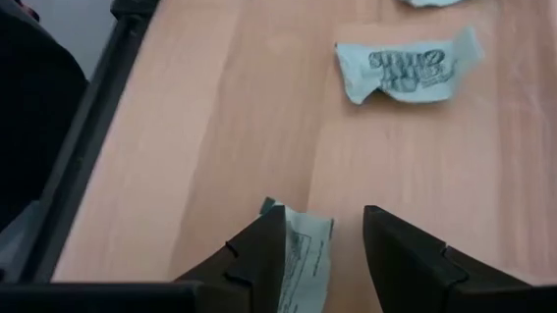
- point-to-point distance the spot at pixel (56,241)–the pale green packet @ (301,265): 0.096 m.
- the spot at pixel (538,122) → the spot at pixel (317,234) length: 0.094 m.
- distance between the spot at pixel (419,201) and the spot at pixel (368,98): 0.045 m.
